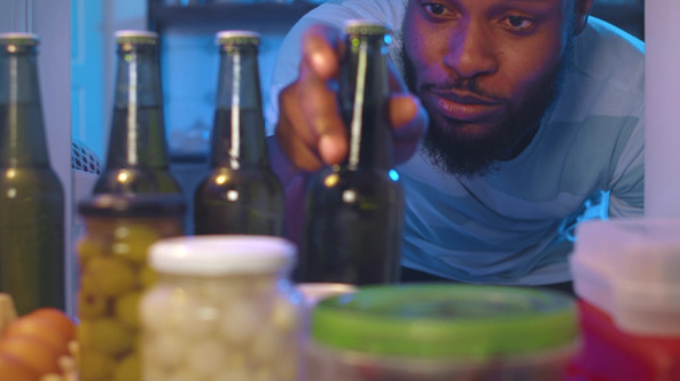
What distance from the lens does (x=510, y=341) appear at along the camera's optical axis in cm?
48

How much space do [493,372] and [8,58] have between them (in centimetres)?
53

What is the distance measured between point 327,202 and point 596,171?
1205 millimetres

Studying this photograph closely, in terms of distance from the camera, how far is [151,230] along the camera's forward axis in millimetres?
606

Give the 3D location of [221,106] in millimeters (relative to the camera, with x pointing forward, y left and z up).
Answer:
(763, 114, 81)

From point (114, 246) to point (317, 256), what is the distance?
194mm

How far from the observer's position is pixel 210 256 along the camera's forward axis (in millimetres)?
496

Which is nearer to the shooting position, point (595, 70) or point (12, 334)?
point (12, 334)

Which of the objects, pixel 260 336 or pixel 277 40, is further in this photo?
pixel 277 40

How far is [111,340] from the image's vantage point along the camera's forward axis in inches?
23.7

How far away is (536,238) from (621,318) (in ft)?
4.39

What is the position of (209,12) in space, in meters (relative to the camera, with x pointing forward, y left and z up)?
(3.46, 0.57, 0.78)

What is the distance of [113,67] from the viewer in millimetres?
3744

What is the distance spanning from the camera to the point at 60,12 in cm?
99

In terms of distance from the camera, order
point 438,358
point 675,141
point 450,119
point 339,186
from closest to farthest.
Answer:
point 438,358 < point 339,186 < point 675,141 < point 450,119

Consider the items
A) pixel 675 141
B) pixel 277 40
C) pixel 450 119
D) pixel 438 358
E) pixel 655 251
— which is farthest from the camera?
pixel 277 40

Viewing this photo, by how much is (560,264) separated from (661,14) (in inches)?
38.5

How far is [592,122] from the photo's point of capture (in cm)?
176

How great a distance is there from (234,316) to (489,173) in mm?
1310

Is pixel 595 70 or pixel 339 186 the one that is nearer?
pixel 339 186

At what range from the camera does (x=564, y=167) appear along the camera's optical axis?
5.81 feet

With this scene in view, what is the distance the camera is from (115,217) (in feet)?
1.94

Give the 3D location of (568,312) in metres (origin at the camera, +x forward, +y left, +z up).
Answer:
(0.52, -0.15, -0.08)
